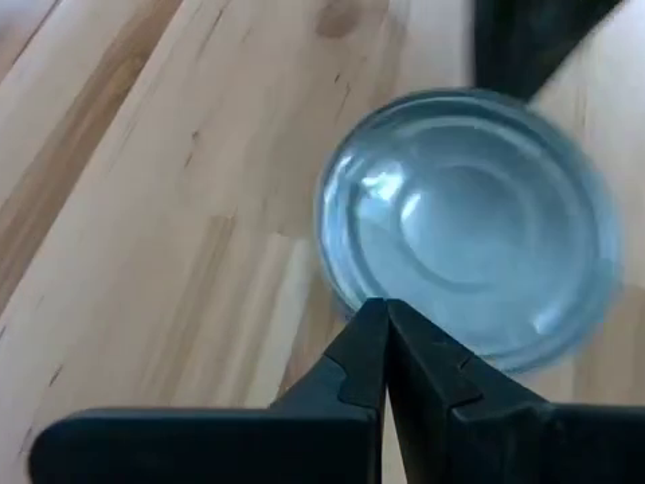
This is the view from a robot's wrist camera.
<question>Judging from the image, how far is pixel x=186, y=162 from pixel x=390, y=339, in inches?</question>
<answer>4.0 in.</answer>
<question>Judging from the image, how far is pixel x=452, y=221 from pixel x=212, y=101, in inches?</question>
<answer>3.8 in.</answer>
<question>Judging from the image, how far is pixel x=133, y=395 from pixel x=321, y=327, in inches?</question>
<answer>2.2 in.</answer>
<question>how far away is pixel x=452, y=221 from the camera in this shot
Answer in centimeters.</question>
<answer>12.1 cm.</answer>
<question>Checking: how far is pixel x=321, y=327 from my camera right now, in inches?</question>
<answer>5.3 in.</answer>
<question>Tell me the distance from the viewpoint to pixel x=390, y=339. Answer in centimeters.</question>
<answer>8.4 cm.</answer>
